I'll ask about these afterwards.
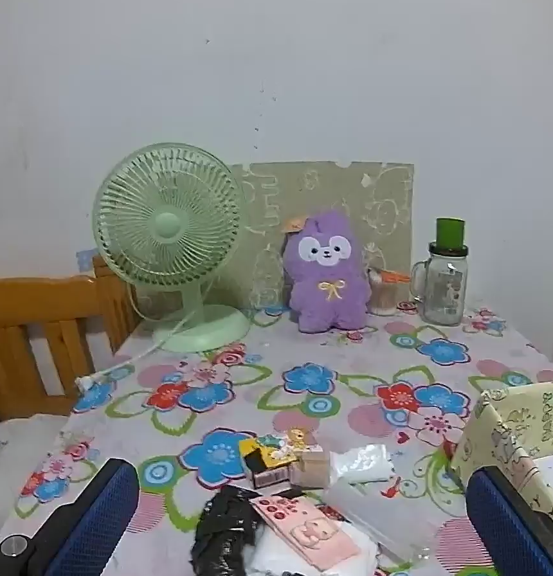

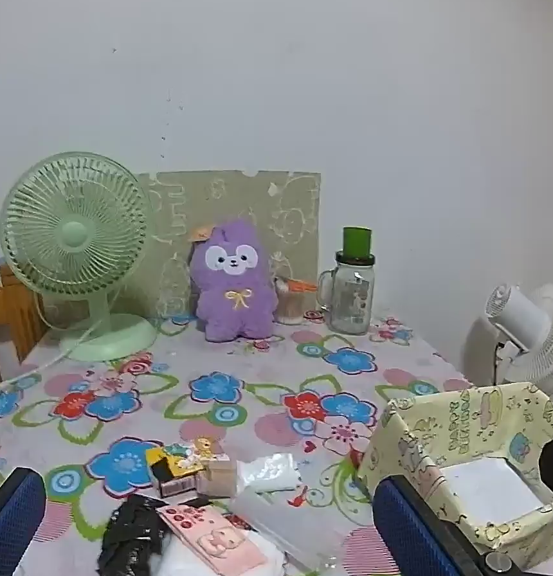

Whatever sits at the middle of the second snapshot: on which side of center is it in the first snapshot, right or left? right
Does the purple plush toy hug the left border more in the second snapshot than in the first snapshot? yes
